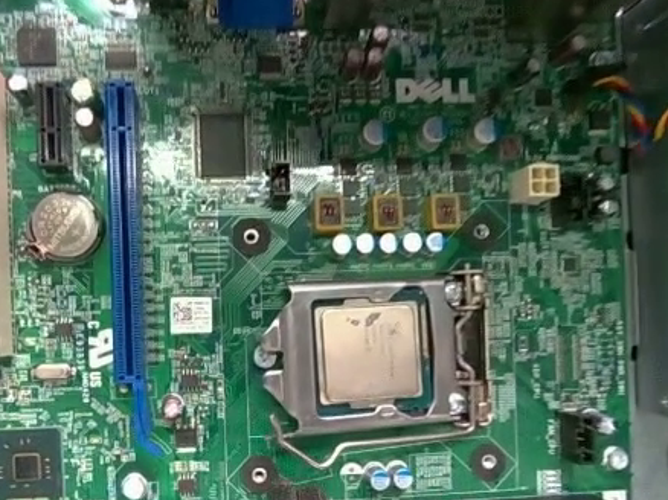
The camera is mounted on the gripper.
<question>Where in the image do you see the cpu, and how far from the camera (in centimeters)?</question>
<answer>x=371, y=349, 19.1 cm</answer>
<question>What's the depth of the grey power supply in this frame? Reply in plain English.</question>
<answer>I can't tell, because I don't see any grey power supply.</answer>
